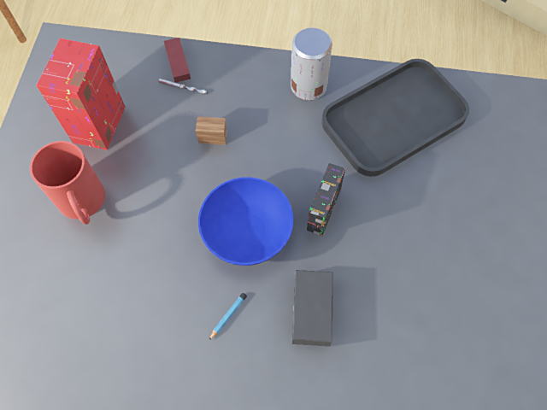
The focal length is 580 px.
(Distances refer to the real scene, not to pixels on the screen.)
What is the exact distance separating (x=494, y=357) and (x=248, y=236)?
0.412 metres

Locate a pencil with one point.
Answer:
(228, 315)

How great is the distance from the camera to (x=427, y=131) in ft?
3.312

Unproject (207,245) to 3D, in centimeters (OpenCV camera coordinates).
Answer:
(-10.0, 6.2, 87.7)

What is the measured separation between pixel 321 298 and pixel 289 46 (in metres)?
1.458

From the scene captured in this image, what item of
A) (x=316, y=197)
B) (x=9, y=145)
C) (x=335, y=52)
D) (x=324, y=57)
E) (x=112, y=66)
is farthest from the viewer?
(x=335, y=52)

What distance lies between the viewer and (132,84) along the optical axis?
105.9 centimetres

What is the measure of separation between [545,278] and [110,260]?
0.683 meters

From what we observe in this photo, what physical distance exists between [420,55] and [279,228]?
1410mm

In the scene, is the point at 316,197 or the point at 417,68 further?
the point at 417,68

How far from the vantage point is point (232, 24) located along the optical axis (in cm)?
216.8

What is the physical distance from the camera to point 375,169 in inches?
37.82

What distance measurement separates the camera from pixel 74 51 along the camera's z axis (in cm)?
88.3

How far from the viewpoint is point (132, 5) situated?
2211 mm

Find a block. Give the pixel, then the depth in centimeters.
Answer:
[211, 130], 96.9 centimeters

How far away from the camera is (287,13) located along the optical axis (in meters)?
2.188

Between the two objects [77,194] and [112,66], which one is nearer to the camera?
[77,194]

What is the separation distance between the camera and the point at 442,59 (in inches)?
82.38

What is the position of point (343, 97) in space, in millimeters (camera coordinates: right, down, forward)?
(123, -189, 1020)
